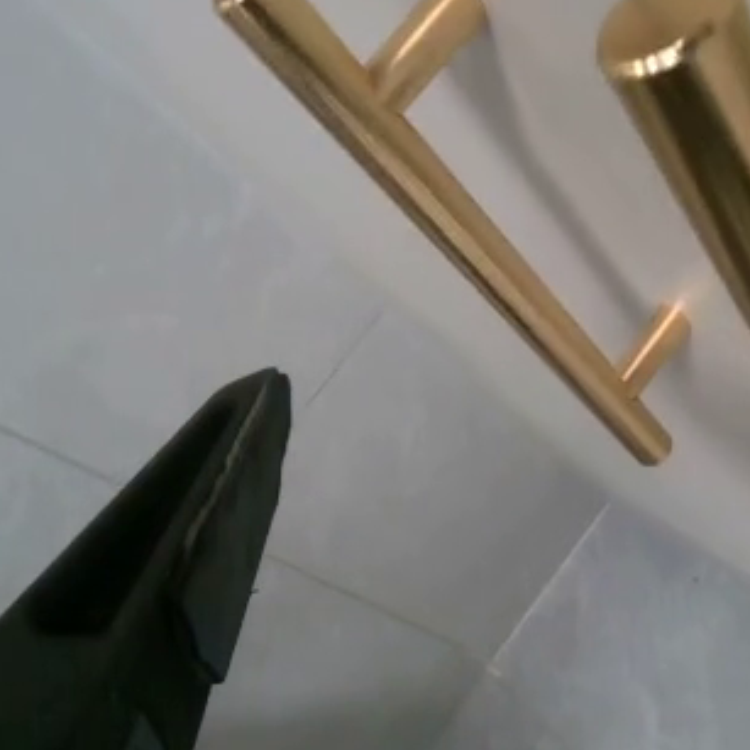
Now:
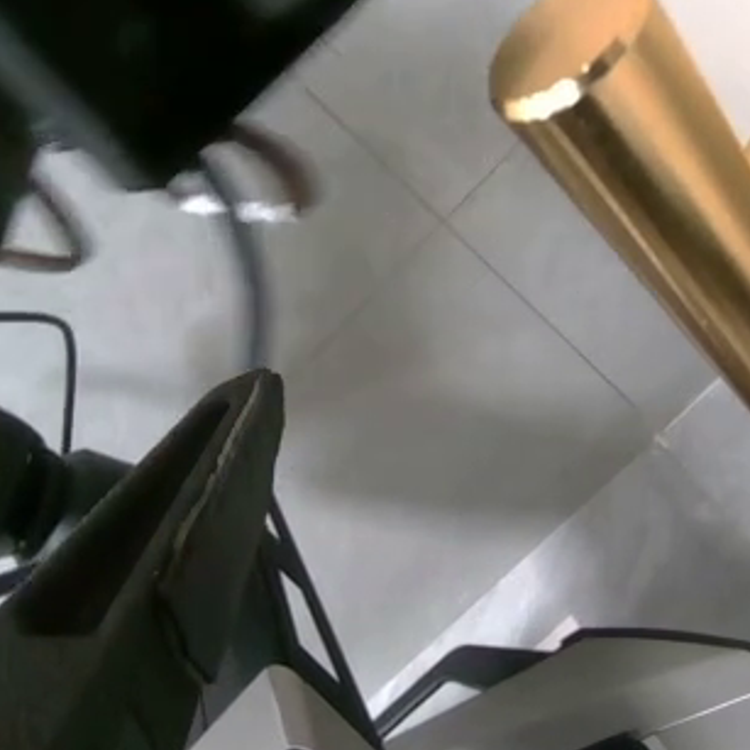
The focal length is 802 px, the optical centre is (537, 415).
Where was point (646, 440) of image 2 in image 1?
[477, 675]
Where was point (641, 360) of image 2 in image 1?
[444, 616]
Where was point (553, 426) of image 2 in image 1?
[370, 703]
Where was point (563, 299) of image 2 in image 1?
[345, 589]
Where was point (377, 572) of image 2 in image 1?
out of view
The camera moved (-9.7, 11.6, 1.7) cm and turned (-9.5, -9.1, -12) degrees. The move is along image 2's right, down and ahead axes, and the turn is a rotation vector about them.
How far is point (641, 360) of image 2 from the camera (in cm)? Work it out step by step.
In image 1: (444, 616)
Lens distortion: small
Without the rotation = (444, 616) rotated by (9.5, 9.1, 12) degrees = (547, 469)
Disparity in y = 469 - 360 = 109 px
Pixels from centre = 469 - 415 = 54 px
Depth = (focal length * move down - pixels from centre * move ahead) / disparity = (802 * 11.6 - 54 * 1.7) / 109 = (9303.2 - 91.8) / 109 = 9211.4 / 109 = 84.5 cm
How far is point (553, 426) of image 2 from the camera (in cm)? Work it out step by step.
In image 1: (370, 703)
Lens distortion: small
Without the rotation = (370, 703) rotated by (9.5, 9.1, 12) degrees = (464, 531)
Disparity in y = 531 - 426 = 105 px
Pixels from centre = 531 - 415 = 116 px
Depth = (focal length * move down - pixels from centre * move ahead) / disparity = (802 * 11.6 - 116 * 1.7) / 105 = (9303.2 - 197.2) / 105 = 9106 / 105 = 86.7 cm
